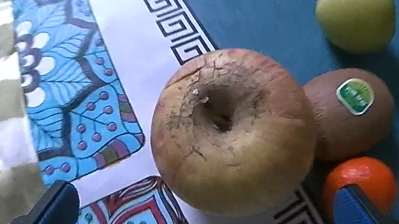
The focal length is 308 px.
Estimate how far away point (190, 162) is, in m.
0.111
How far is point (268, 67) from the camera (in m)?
0.121
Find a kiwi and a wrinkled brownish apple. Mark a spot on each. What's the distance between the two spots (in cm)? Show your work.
Kiwi: pixel (354, 111), depth ≈ 13.8 cm
Wrinkled brownish apple: pixel (232, 131), depth ≈ 11.2 cm
Gap across the image ≈ 6.3 cm
Depth gap = 13.8 - 11.2 = 2.6 cm
Distance = √(gap across the image² + depth gap²) = √(6.3² + 2.6²) = 6.8 cm
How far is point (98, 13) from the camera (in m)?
0.209
